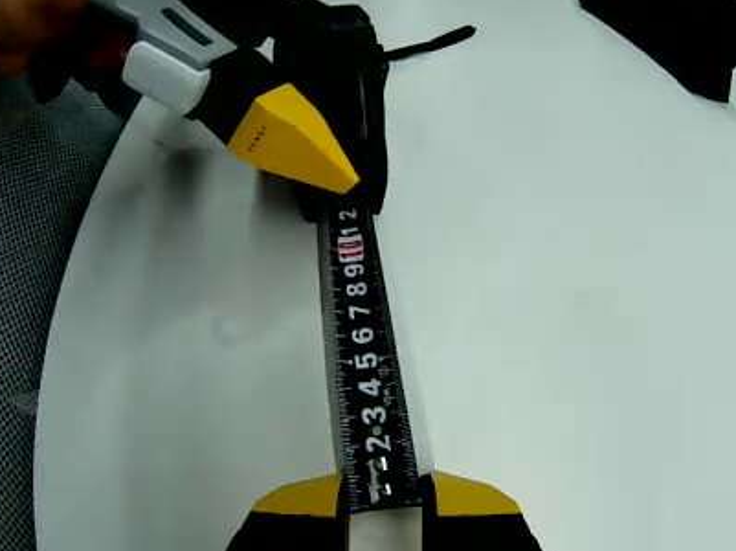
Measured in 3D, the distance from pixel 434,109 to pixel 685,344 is 19.6 cm.
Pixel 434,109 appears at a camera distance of 22.6 cm.
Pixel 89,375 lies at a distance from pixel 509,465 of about 19.3 cm.
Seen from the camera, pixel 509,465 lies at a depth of 12.3 cm.
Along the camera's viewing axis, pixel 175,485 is 12.6 cm out.
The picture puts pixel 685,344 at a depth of 13.7 cm.
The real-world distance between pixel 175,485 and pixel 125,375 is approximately 5.7 cm.
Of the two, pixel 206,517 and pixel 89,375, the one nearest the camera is pixel 206,517.
